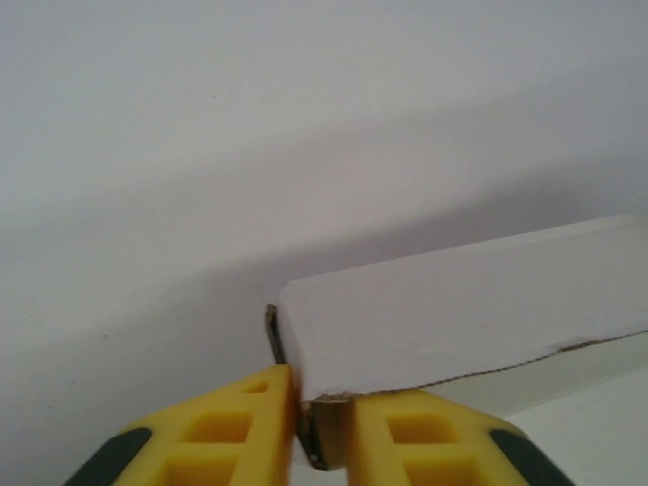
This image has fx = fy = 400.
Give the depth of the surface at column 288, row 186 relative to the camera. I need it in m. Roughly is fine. 0.23 m.
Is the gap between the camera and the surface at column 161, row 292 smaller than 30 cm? Yes.
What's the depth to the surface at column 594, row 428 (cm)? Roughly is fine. 19 cm.
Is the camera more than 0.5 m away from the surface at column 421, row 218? No.
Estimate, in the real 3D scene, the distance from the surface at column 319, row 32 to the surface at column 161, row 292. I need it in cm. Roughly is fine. 22 cm.
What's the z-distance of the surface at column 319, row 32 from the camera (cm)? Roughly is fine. 29 cm.
